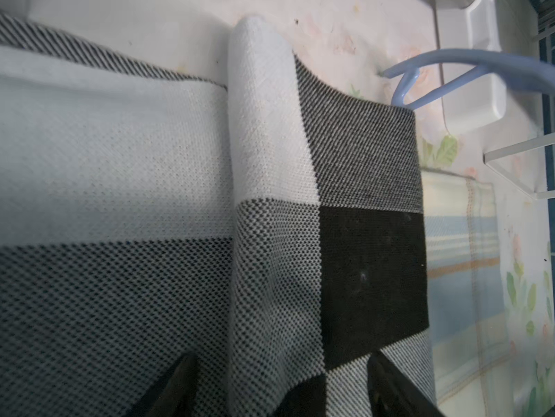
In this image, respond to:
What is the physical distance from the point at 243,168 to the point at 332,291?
73mm

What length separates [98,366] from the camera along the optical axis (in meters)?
0.079

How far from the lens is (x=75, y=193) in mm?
84

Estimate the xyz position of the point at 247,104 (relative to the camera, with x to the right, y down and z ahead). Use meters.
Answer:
(-0.013, -0.042, 0.104)

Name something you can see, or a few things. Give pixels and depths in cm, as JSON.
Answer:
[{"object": "scarf", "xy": [370, 270], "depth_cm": 13.6}]

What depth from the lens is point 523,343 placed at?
1.097ft

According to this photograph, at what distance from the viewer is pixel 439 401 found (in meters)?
0.186

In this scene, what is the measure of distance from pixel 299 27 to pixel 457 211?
0.213m

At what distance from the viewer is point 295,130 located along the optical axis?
0.383ft

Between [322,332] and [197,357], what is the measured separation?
0.190 ft

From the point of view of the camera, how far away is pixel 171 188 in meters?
0.098

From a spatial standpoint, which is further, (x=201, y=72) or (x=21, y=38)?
(x=201, y=72)

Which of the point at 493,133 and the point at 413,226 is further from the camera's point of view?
the point at 493,133

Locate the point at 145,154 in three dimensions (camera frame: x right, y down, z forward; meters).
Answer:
(-0.053, -0.020, 0.097)

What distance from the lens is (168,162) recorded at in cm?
10.0

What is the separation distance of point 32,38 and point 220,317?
0.123 metres

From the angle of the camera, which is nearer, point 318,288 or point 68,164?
point 68,164

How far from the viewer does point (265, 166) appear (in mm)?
101
